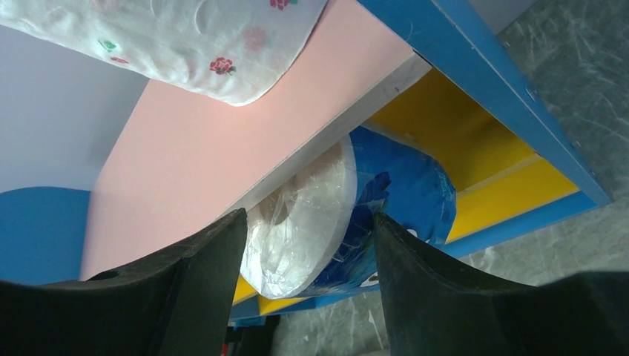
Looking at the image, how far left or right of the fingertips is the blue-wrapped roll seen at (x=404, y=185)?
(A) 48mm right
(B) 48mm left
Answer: A
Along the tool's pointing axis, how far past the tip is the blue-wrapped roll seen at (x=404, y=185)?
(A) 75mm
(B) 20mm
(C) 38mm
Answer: B
